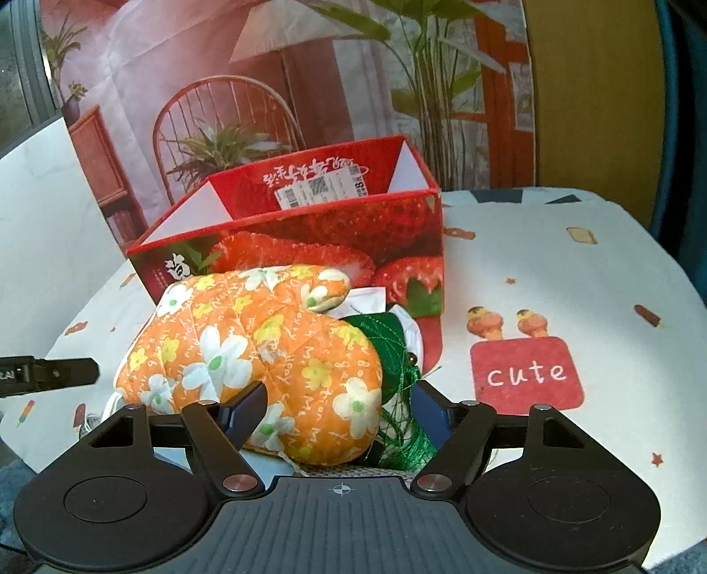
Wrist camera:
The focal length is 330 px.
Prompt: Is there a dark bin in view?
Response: No.

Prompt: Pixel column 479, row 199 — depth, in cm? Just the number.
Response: 50.4

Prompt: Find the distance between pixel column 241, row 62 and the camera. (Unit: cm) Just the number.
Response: 54.7

